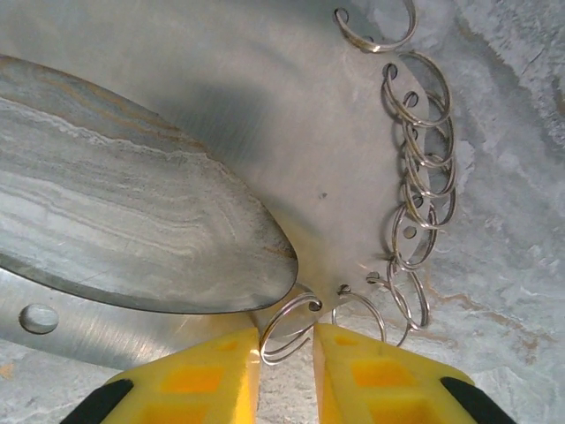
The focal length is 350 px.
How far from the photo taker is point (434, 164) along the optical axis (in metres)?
0.107

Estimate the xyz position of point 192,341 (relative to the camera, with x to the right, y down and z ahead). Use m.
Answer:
(-0.027, 0.039, 0.103)

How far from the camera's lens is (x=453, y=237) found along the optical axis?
115 millimetres

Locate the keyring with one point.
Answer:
(389, 87)

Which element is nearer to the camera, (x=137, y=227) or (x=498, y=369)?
(x=137, y=227)

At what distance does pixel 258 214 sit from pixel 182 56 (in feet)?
0.148

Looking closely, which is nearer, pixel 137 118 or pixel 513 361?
pixel 137 118

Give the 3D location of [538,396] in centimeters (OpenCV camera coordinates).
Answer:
(10.6, 7.6, 14.2)

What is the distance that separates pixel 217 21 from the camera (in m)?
0.085

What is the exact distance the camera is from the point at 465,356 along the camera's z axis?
128 millimetres

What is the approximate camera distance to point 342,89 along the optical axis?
0.096m

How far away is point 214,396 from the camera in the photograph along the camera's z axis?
6.0 cm

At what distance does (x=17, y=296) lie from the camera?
0.292 ft

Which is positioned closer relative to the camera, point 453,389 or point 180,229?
point 453,389

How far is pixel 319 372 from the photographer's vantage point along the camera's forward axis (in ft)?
0.280

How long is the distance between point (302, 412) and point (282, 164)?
8.4cm

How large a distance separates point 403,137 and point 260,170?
0.045 m

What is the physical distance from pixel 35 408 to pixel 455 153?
14.5 cm
